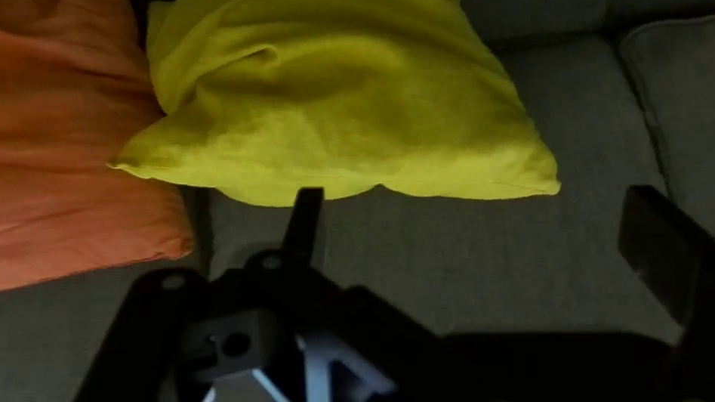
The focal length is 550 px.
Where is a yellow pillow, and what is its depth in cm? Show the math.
Pixel: (333, 85)
Edges: (118, 168), (482, 44)
Span in pixels = √((482 − 118)² + (168 − 44)²) = 385 px
Physical span ≈ 38.6 cm
Distance = focal length × physical span ÷ span in pixels = 550 × 38.6 ÷ 385 = 55.1 cm
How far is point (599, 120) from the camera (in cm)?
66.2
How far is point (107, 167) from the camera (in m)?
0.60
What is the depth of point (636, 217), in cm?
15.2
